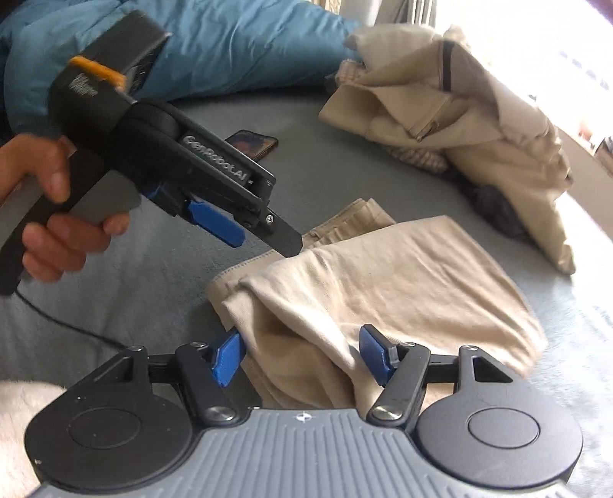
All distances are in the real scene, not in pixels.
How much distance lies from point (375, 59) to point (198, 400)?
0.516 m

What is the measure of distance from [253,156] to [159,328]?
0.956 ft

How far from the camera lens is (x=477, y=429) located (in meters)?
0.046

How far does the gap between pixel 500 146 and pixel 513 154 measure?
2.6cm

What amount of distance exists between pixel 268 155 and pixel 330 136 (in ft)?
0.464

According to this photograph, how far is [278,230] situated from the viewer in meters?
0.175

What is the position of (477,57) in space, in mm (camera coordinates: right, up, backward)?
(258, 310, -281)

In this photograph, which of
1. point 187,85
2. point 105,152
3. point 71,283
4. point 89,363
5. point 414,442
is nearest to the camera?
point 414,442

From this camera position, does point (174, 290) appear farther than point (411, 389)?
Yes

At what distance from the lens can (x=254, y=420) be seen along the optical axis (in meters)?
0.056

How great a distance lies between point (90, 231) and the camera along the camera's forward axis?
12.3cm

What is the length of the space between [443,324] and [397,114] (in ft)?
1.137

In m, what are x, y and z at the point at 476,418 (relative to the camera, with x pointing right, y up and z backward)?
(0.039, -0.034, -0.049)

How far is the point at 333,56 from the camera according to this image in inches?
20.50

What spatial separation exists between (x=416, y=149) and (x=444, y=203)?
100 mm

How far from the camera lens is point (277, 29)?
0.477 metres

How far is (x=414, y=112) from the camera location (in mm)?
385

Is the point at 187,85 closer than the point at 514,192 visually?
No

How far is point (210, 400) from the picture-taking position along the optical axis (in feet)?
0.204

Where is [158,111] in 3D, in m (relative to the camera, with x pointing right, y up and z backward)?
(-0.063, 0.067, -0.099)

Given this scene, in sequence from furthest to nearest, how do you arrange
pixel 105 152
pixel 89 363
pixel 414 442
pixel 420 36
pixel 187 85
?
pixel 187 85, pixel 420 36, pixel 89 363, pixel 105 152, pixel 414 442

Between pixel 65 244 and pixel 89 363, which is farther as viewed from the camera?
pixel 89 363

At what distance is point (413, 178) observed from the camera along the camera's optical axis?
17.48 inches
